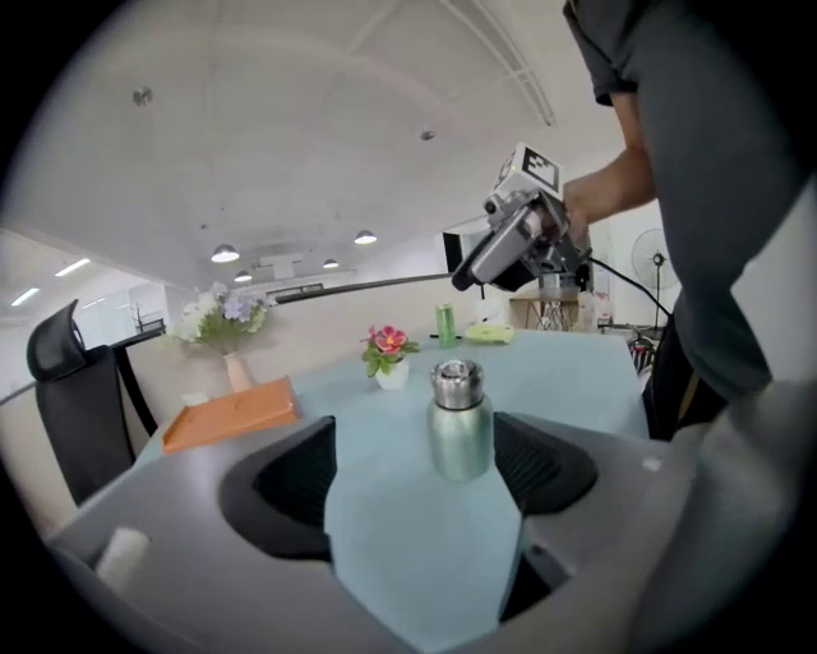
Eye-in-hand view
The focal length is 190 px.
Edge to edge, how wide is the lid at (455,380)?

4.6 cm

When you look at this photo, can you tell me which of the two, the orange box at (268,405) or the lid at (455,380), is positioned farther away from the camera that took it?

The orange box

